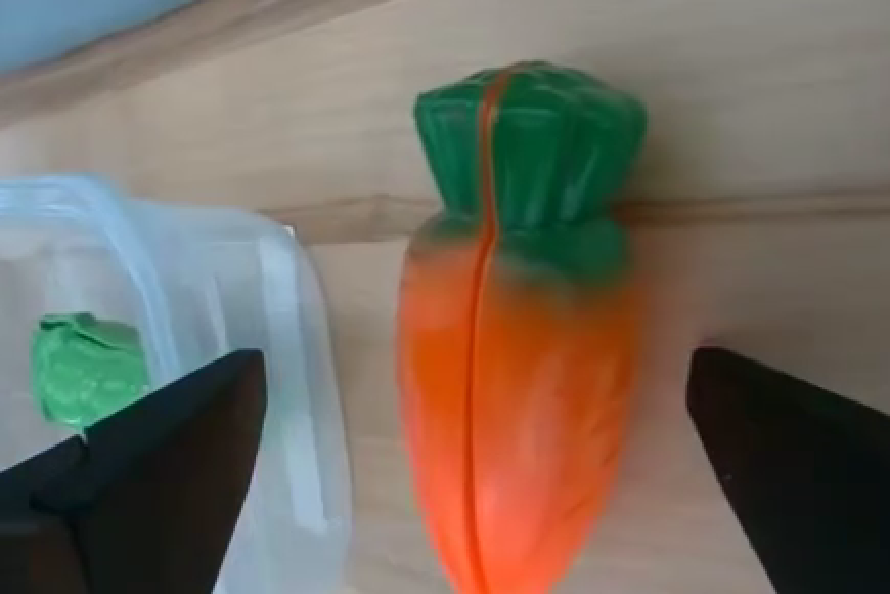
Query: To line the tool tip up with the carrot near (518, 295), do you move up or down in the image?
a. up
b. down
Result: a
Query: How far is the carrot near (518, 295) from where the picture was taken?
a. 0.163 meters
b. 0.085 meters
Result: b
